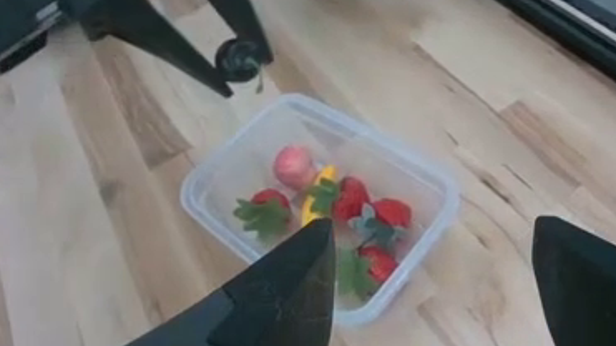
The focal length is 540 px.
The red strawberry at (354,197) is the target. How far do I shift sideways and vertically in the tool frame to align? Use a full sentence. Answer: The sideways and vertical offset from the gripper's axis to the red strawberry at (354,197) is 32 millimeters to the left and 112 millimeters down.
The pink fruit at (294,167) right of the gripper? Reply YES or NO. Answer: NO.
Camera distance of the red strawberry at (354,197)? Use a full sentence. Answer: Looking through the camera, the red strawberry at (354,197) is about 379 millimeters away.
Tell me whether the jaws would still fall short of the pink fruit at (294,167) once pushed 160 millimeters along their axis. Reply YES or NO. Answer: YES.
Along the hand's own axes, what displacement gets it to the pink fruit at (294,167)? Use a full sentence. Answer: The fingertips will meet the pink fruit at (294,167) after a gripper-frame move of 78 millimeters to the left, 103 millimeters down and 278 millimeters forward.
